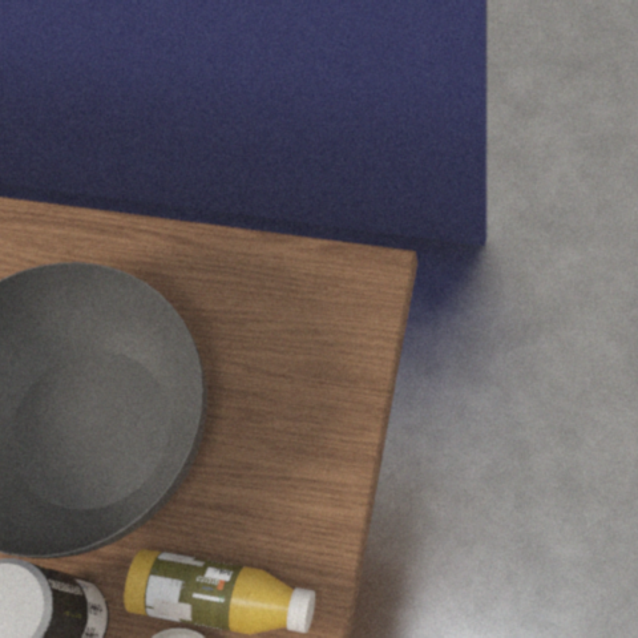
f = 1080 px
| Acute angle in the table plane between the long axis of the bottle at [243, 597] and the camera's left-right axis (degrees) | 12° |
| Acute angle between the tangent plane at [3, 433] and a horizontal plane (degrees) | 38° |
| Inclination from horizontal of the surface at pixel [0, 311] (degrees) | 71° |
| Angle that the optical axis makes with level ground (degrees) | 69° |
